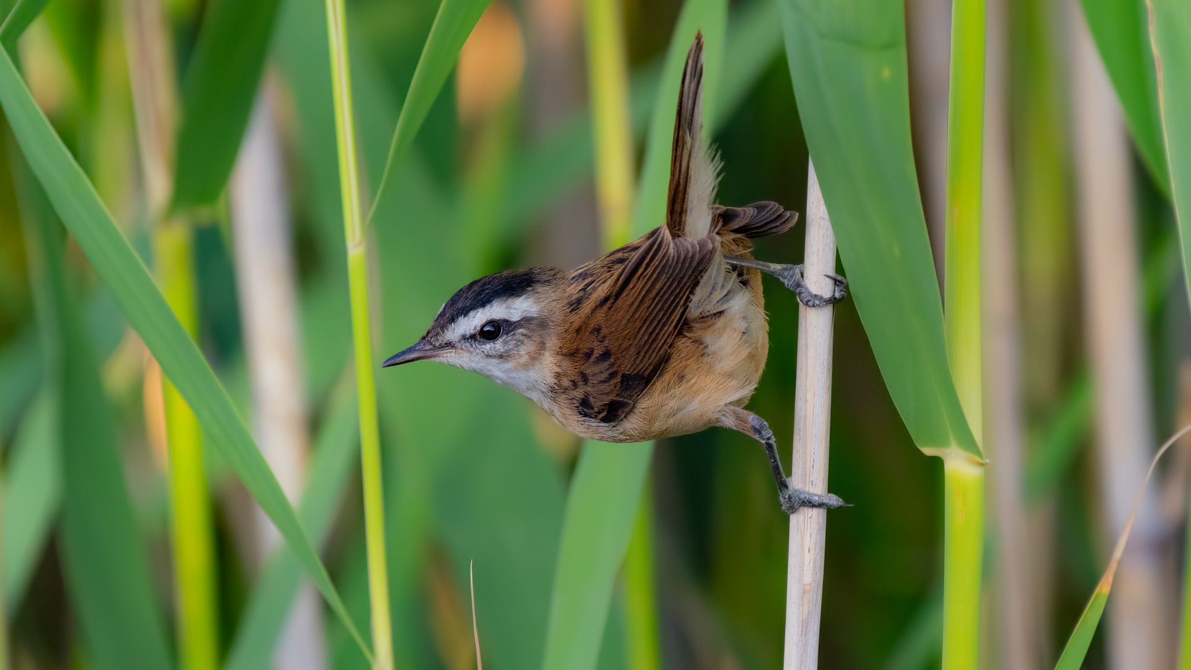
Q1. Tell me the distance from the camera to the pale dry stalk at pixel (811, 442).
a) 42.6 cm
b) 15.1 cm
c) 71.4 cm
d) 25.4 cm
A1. d) 25.4 cm

